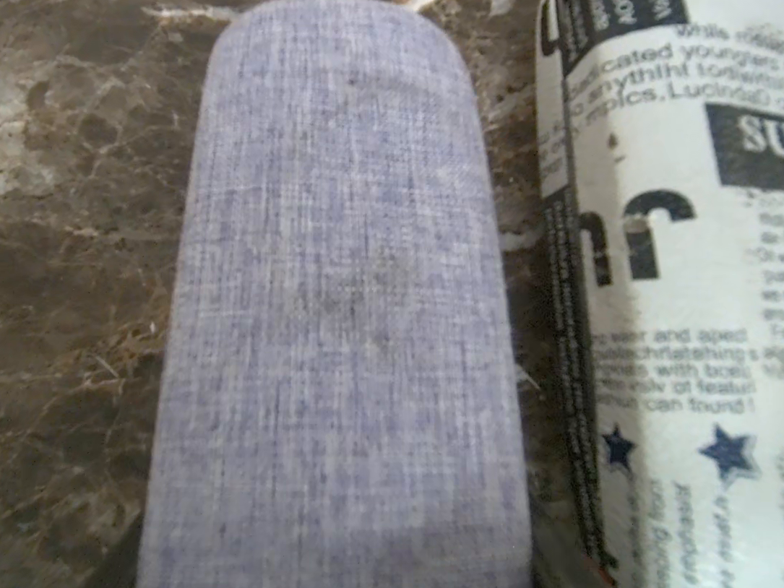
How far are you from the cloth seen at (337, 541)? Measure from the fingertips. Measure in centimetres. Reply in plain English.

3.2 centimetres from the fingertips.

